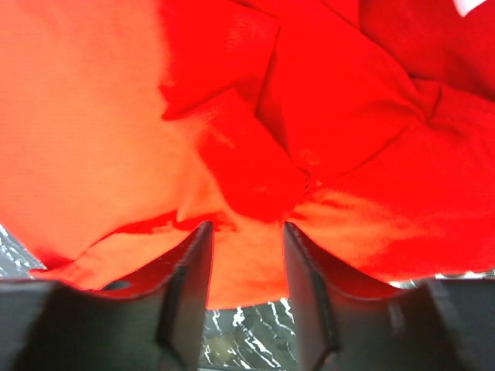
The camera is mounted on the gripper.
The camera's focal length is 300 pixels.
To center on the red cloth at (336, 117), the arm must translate right.
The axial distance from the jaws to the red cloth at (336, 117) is 0.044 m.
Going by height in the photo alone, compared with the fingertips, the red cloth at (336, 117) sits higher.
